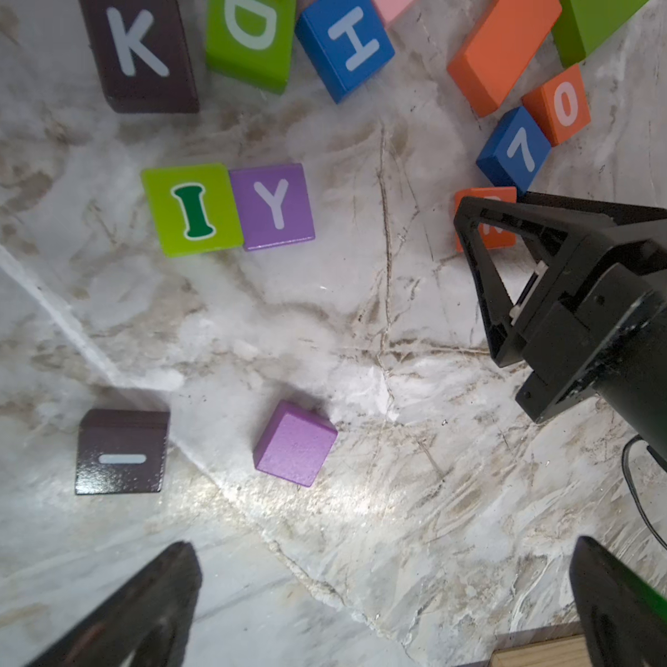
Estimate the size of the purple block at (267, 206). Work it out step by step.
Actual size ≈ 2.8 cm
Edges: (238, 212), (308, 198)
Apparent size = √((308 − 238)² + (212 − 198)²) = 71 px
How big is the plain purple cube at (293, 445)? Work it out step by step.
Actual size ≈ 3.2 cm
Edges: (264, 431), (324, 461)
Apparent size = √((324 − 264)² + (461 − 431)²) = 67 px
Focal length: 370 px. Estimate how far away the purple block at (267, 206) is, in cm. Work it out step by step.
Distance = focal length × actual size / apparent size = 370 × 2.8 / 71 = 14.6 cm
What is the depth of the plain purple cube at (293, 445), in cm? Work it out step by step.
Distance = focal length × actual size / apparent size = 370 × 3.2 / 67 = 17.7 cm
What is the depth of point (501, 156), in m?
0.19
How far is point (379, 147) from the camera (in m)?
0.18
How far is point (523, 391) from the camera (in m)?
0.15
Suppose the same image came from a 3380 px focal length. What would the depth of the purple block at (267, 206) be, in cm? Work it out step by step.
Distance = focal length × actual size / apparent size = 3380 × 2.8 / 71 = 133.3 cm
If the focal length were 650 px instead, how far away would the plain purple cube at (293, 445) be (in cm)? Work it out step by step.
Distance = focal length × actual size / apparent size = 650 × 3.2 / 67 = 31.0 cm
